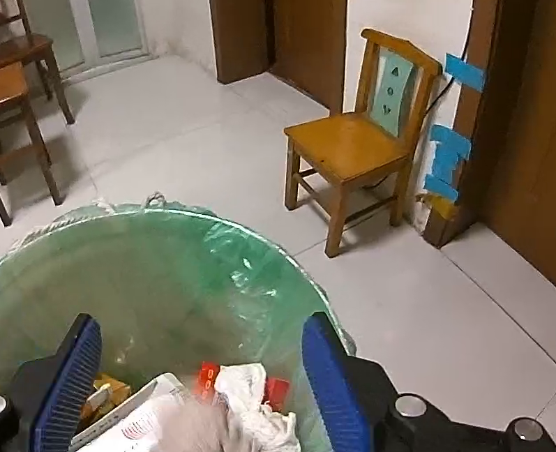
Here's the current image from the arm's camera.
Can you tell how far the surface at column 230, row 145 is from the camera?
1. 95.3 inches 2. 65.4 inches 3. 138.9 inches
2

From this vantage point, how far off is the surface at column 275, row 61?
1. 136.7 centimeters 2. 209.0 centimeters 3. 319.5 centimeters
2

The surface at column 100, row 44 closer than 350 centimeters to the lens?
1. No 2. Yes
2

